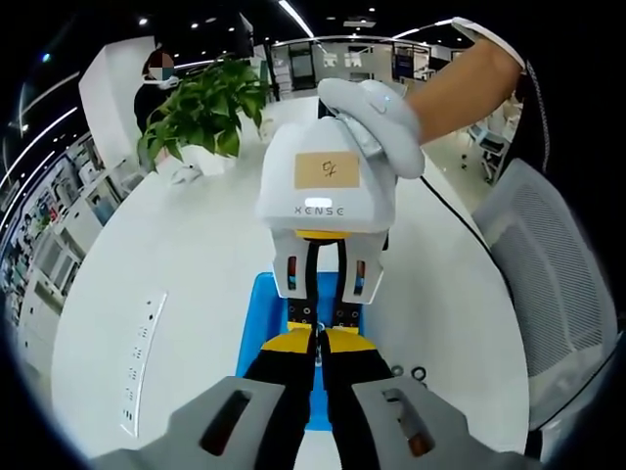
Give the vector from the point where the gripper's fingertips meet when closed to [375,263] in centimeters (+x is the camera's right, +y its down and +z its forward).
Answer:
(3.9, -3.8, 3.2)

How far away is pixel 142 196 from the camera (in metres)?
0.577

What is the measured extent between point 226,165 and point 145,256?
347mm

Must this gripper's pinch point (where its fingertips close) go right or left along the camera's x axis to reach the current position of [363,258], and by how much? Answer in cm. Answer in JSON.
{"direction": "right", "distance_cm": 3.0}

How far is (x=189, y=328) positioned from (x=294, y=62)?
622.9cm

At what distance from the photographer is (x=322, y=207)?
7.8 cm

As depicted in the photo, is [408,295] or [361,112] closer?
[361,112]

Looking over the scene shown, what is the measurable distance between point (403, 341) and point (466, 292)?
12.3 centimetres

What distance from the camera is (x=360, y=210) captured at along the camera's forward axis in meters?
0.077

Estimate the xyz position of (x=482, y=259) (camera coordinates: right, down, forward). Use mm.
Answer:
(277, 40, 263)

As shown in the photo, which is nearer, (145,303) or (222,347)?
(222,347)

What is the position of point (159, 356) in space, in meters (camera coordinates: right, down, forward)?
(-0.237, 0.182, 0.203)

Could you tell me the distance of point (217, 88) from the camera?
0.345 meters

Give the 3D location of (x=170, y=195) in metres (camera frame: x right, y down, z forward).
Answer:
(-0.462, -0.129, 0.524)

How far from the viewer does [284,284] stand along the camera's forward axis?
15.9 cm

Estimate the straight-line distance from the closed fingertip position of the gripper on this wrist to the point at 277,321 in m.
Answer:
0.147

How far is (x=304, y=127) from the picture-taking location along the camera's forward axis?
0.276 ft

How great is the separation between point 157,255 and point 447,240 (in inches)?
22.43

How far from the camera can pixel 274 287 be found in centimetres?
25.0

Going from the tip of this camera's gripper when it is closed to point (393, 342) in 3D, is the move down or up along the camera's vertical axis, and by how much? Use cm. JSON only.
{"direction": "down", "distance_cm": 6.7}

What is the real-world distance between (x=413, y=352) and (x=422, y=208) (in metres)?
0.269

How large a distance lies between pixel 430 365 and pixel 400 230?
0.220 m

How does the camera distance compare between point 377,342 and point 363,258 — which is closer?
point 363,258

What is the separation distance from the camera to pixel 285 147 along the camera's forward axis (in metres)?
0.085

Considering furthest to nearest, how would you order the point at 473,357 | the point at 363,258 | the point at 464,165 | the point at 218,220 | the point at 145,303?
the point at 464,165, the point at 218,220, the point at 145,303, the point at 473,357, the point at 363,258

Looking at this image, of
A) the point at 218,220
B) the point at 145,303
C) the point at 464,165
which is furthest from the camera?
the point at 464,165

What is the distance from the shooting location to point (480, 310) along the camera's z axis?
8.23 inches
